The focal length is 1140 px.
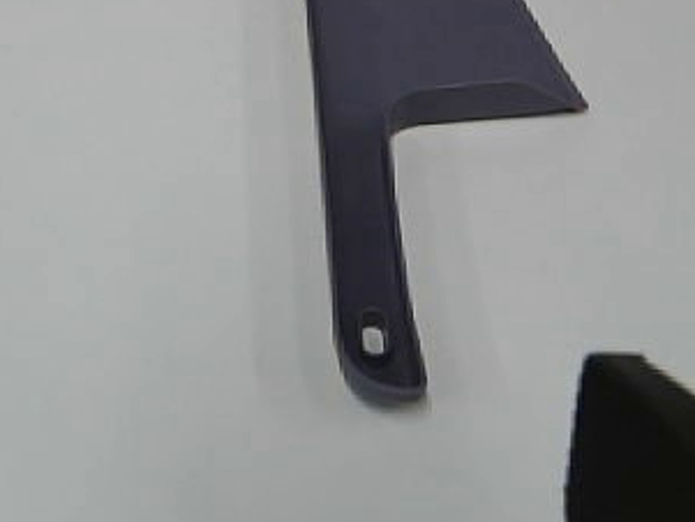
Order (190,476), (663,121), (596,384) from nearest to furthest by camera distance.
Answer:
(596,384)
(190,476)
(663,121)

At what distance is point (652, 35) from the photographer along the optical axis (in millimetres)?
512

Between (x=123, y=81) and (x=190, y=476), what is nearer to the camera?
(x=190, y=476)

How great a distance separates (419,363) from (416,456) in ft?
0.109

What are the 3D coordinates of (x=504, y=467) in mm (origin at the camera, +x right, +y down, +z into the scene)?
(51, 67, 389)

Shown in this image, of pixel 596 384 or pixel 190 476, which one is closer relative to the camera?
pixel 596 384

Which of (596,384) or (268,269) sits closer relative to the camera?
(596,384)

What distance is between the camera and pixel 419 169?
46.6 centimetres

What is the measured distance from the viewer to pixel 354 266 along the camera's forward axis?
43.6 cm

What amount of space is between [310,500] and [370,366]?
52mm

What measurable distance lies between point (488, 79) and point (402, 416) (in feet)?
0.549

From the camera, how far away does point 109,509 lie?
379mm

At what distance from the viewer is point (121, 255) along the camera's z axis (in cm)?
43.9

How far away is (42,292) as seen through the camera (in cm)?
42.9

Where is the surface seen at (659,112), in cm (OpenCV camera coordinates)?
(12.9, -6.3, 48.5)

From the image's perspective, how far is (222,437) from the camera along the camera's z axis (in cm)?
39.4

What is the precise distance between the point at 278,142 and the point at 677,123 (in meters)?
0.164

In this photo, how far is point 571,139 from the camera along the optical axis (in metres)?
0.476

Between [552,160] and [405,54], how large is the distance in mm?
85

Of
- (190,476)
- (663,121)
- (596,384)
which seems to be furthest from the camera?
(663,121)

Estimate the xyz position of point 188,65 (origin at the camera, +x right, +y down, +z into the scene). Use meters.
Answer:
(-0.071, -0.087, 0.500)

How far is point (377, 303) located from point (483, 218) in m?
0.059

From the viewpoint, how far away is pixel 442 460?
0.390 meters
